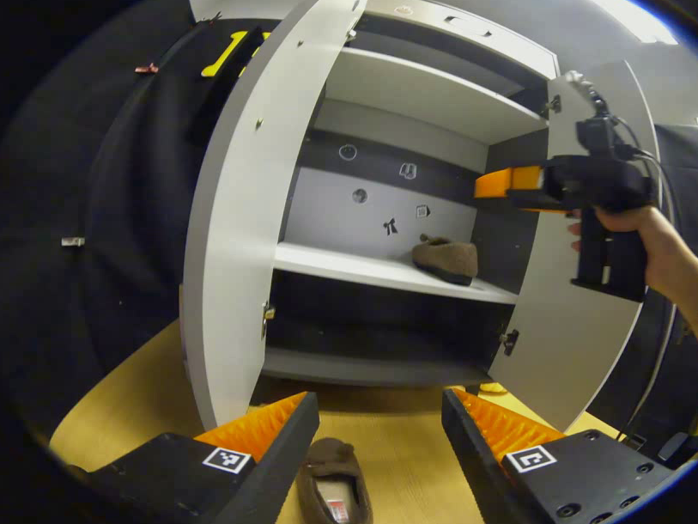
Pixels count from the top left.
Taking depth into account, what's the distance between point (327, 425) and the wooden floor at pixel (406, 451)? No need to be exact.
16 cm
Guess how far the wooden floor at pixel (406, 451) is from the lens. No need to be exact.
39 cm
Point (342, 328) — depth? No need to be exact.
65 cm
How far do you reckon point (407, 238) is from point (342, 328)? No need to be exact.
31 cm
